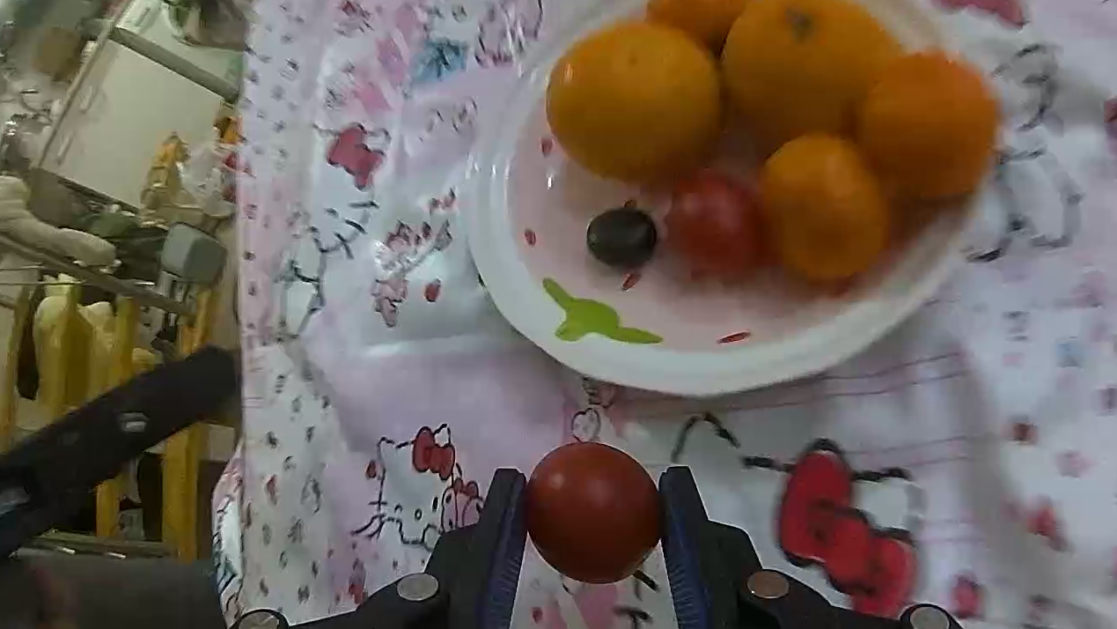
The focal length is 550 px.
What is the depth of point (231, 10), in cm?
55.4
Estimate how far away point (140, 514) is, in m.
1.404
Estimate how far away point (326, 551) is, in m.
0.224
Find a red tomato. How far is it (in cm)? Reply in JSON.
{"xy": [714, 216], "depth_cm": 16.5}
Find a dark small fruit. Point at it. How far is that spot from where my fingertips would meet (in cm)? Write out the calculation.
Where the fingertips would meet: at (597, 498), depth ≈ 12.9 cm
Dark small fruit: at (621, 236), depth ≈ 19.0 cm
Forward = object depth - fingertip depth = 19.0 - 12.9 = 6.1 cm
Right of the fingertips ≈ 0.9 cm
Down from the fingertips ≈ -7.6 cm
Distance = √(forward² + right² + down²) = √(6.1² + 0.9² + (-7.6)²) = 9.8 cm
